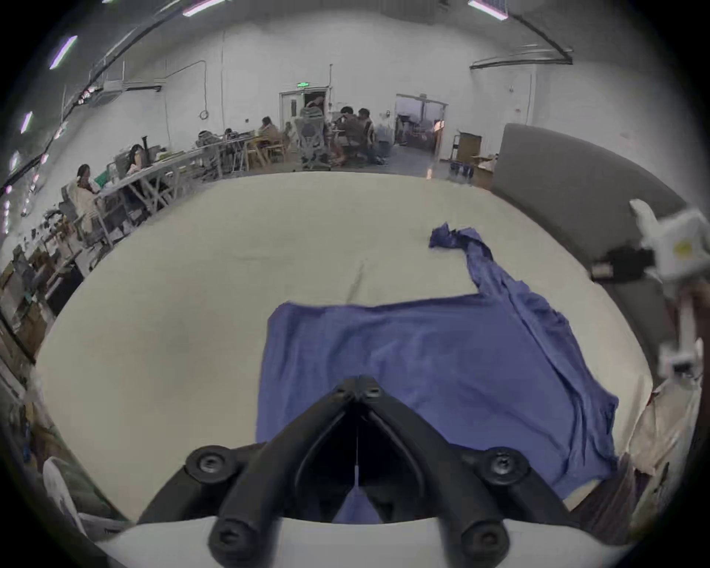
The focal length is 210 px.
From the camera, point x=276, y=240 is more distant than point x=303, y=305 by 0.16 m.
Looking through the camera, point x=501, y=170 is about 1.01 m away.
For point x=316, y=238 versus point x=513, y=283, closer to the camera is point x=513, y=283.
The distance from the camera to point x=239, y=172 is 3.72 m.
